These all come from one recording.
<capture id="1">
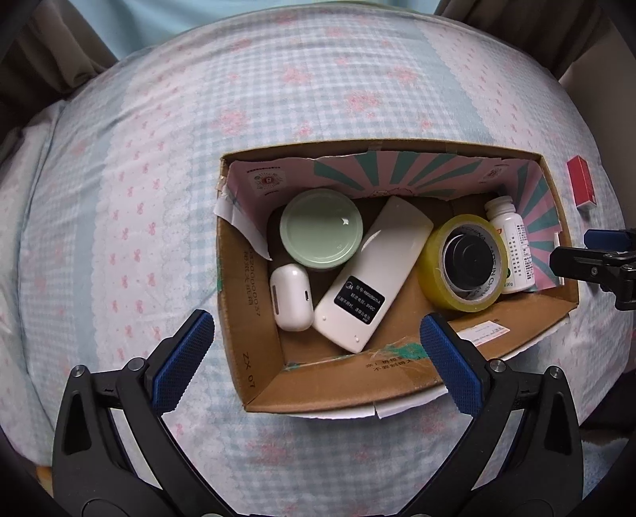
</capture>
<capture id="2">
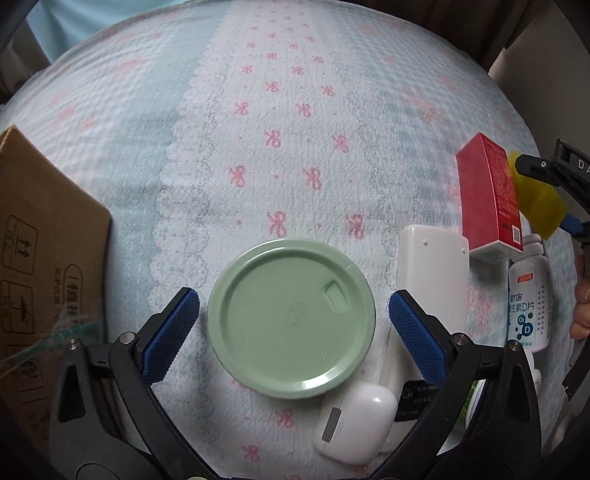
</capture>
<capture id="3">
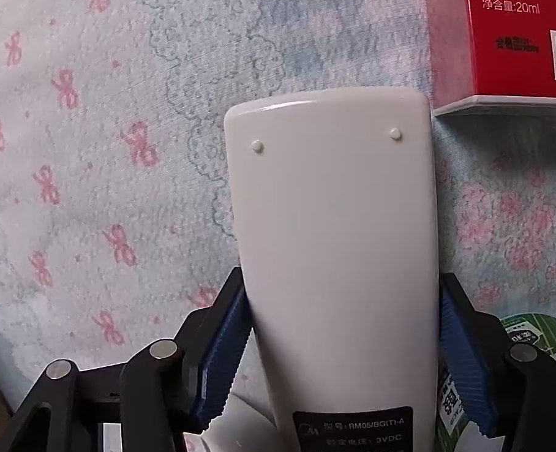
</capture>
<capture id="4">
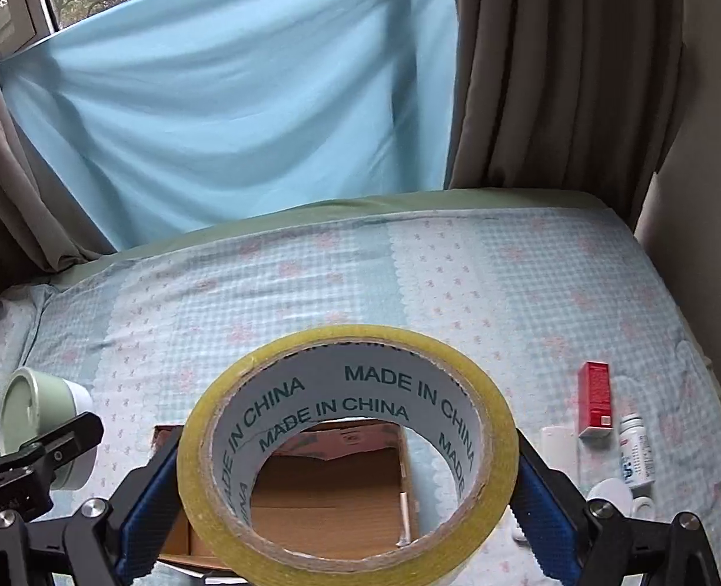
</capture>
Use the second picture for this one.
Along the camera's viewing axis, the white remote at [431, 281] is 126 millimetres out.
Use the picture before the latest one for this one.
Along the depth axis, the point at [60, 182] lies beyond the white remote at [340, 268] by 32 millimetres.
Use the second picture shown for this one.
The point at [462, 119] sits 206 millimetres from the camera.
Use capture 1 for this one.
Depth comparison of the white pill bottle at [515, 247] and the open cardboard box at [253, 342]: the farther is the white pill bottle.
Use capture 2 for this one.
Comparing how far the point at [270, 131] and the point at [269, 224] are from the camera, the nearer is the point at [269, 224].
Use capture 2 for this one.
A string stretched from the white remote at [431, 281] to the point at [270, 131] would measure 154 millimetres.
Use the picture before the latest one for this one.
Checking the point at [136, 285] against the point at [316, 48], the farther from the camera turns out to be the point at [136, 285].
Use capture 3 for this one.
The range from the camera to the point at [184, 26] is 119 millimetres.
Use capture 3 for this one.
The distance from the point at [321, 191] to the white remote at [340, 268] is 22 millimetres.
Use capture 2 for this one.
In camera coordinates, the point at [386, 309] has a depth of 121 millimetres.
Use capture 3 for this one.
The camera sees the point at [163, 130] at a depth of 127 millimetres.
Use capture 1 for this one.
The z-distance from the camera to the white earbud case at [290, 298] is 209 millimetres.
